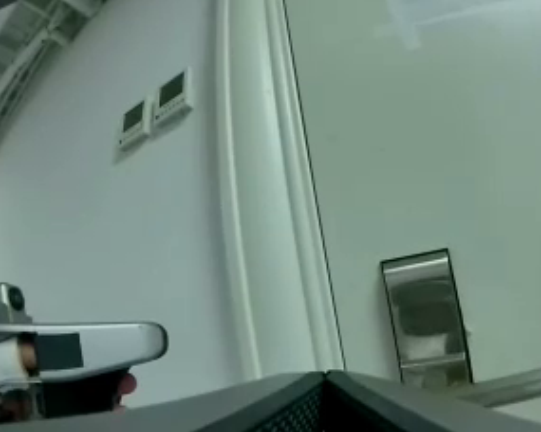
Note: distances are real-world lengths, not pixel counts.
The segment joining point (245, 222) and point (416, 226) has a length of 19.4 cm.
The distance from point (257, 234) to point (240, 194) is 5.5 cm.
The depth of point (371, 33) is 32.7 cm.
The estimated depth of point (492, 228) from the camera is 22.3 cm.
Comparing how far point (416, 226) and point (240, 194) are from the camera, the nearer is point (416, 226).
